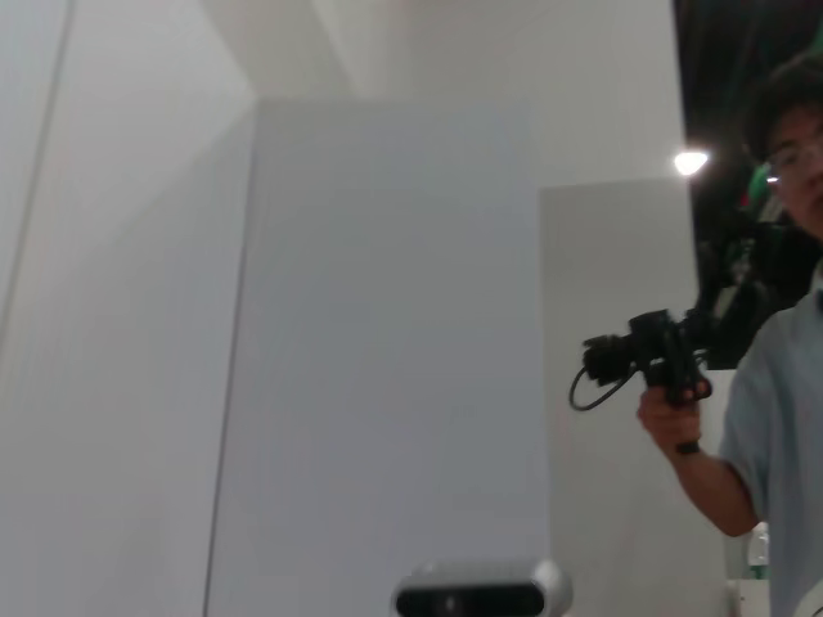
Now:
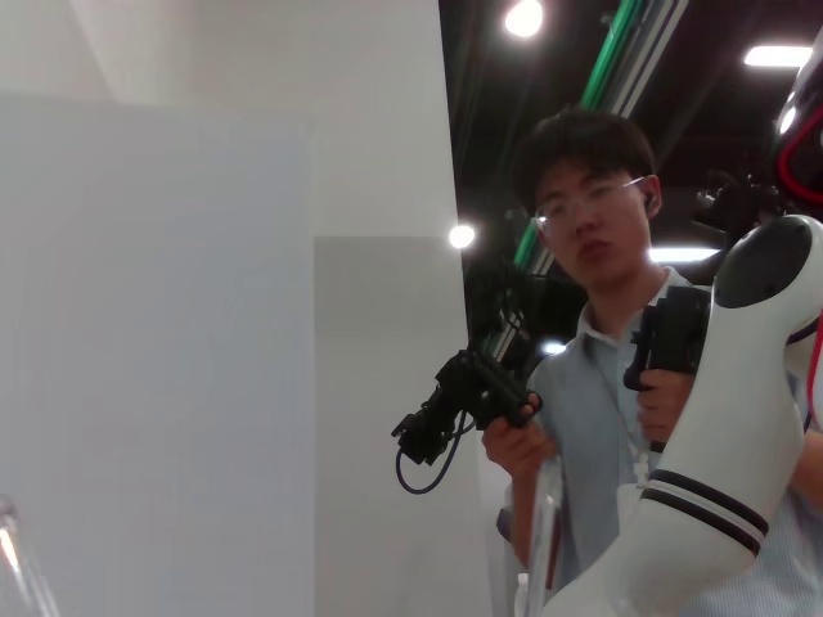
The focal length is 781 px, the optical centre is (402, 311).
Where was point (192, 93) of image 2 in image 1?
[413, 52]
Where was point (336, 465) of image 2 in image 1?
[560, 410]
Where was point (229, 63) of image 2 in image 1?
[447, 18]
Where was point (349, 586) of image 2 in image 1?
[576, 525]
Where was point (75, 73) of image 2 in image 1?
[314, 59]
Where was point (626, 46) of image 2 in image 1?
out of view
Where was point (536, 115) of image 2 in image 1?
[777, 22]
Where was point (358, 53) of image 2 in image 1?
out of view
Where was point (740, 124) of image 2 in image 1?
out of view
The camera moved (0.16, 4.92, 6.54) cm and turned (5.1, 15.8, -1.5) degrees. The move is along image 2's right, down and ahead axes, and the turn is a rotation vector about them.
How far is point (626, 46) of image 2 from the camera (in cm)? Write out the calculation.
Match in image 1: out of view, so can't triangulate
Estimated depth ~ 332.4 cm
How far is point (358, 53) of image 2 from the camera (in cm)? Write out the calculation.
Match in image 1: out of view, so can't triangulate
Estimated depth ~ 224.2 cm
